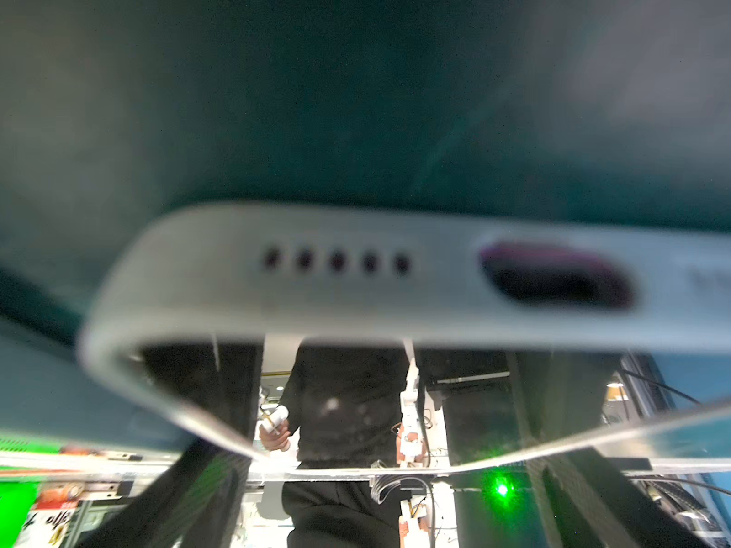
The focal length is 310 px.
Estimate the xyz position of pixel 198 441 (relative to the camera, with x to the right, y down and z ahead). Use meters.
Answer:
(-0.042, 0.040, 0.081)

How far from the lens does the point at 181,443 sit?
0.087m

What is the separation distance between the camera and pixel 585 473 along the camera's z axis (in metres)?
0.069

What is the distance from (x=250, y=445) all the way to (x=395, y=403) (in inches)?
6.56

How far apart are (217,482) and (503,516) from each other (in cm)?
21.3

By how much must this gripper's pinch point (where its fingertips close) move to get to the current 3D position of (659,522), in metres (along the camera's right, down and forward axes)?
(0.047, -0.004, -0.038)

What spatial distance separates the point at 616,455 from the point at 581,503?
6.03 inches

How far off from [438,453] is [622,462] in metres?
0.120

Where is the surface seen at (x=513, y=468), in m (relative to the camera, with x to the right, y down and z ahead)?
(0.107, 0.130, 0.220)

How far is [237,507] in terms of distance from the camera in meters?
0.089

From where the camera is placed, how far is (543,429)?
0.069 meters

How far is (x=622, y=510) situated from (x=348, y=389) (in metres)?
0.181

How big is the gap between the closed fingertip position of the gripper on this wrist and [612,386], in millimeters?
60

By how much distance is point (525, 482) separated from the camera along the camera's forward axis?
0.749 ft

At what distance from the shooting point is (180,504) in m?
0.066

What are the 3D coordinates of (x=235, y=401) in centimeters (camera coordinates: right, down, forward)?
(-3.2, 2.9, 7.7)

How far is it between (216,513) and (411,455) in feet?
0.601

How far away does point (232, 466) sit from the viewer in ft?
0.284

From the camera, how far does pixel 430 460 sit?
0.237 m

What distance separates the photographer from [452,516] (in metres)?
0.223
